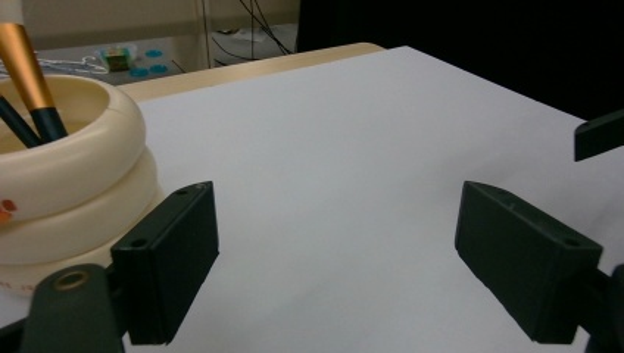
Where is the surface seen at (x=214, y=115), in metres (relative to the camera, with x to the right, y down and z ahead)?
(-0.109, -0.068, 0.356)

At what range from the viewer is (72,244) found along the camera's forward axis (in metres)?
0.162

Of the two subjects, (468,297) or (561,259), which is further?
(468,297)

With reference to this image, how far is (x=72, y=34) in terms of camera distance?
4.141 ft

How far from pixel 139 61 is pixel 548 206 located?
227.2 centimetres

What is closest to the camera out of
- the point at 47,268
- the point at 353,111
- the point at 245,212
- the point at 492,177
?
the point at 47,268

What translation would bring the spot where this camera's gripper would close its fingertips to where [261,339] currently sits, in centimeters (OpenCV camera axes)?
(-3.9, 8.6, 6.9)

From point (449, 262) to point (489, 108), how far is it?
0.976 feet

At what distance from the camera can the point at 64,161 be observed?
0.141 m

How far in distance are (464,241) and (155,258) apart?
8.5 cm

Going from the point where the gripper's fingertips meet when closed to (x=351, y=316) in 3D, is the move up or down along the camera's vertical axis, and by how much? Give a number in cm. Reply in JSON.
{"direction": "down", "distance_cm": 8.0}

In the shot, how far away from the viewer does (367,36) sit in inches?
51.16

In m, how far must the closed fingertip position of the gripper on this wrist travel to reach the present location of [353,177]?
0.191

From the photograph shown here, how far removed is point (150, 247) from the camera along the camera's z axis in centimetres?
6.4

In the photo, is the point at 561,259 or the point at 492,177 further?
the point at 492,177

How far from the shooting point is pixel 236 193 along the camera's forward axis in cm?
26.9

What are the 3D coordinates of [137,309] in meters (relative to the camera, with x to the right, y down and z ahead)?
(-0.037, 0.028, 0.068)

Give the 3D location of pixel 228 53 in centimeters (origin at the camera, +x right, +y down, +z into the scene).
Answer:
(-56.0, -83.2, 215.1)

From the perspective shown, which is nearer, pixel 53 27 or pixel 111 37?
pixel 53 27

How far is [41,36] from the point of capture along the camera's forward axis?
47.72 inches

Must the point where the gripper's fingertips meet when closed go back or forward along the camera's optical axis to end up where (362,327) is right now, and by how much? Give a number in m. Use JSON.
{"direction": "forward", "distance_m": 0.081}

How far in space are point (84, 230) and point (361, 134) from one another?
10.71 inches

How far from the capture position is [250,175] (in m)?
0.287

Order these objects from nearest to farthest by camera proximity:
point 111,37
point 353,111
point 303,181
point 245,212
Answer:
point 245,212 → point 303,181 → point 353,111 → point 111,37

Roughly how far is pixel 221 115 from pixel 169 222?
0.994 ft

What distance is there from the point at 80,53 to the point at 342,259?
2.338m

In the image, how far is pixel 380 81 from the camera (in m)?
0.476
